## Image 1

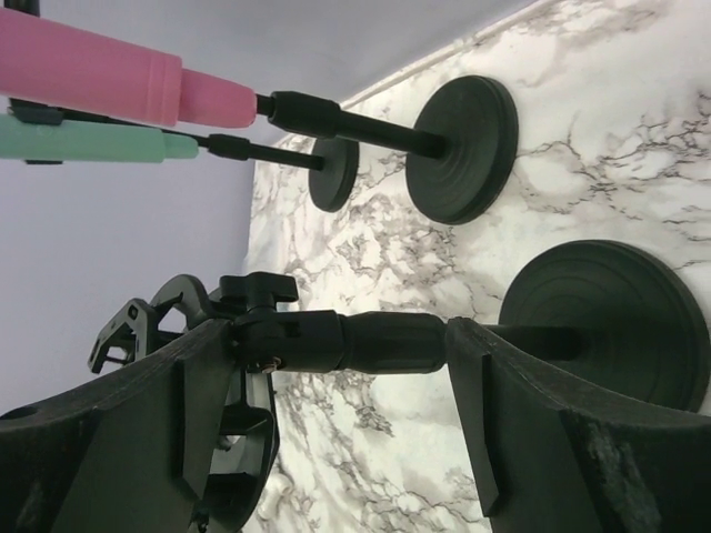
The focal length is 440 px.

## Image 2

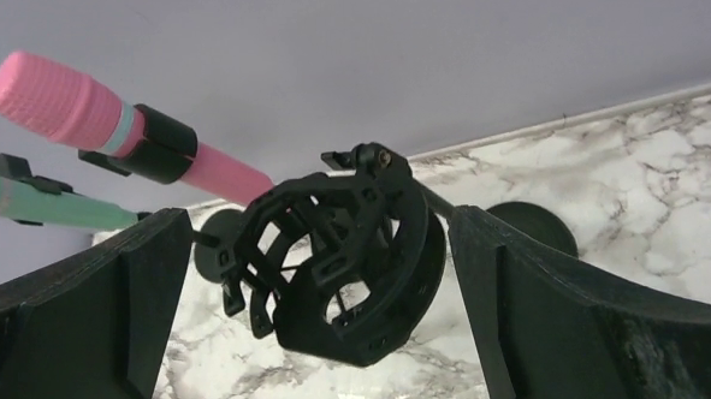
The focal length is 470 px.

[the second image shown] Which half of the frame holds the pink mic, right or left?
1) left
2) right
1
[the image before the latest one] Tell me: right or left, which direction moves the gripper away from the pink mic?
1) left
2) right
2
